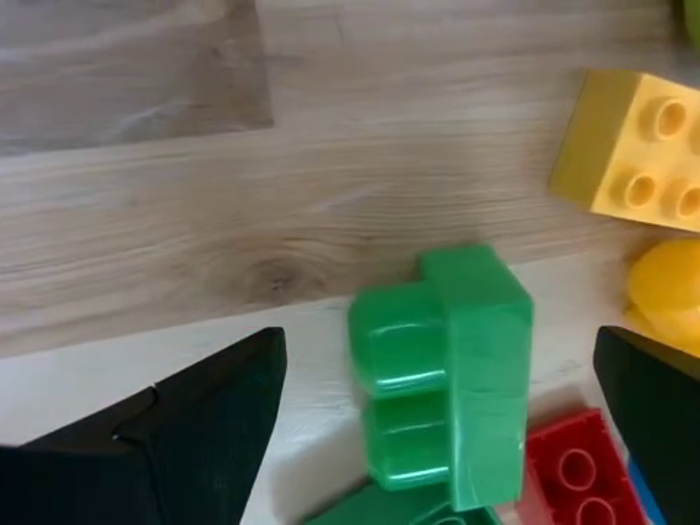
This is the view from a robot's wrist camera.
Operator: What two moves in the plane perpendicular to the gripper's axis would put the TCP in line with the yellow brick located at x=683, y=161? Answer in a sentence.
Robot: It's 5.6cm to the right and 4.1cm up in the gripper's frame.
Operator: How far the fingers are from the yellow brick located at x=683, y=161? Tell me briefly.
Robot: About 7.2cm.
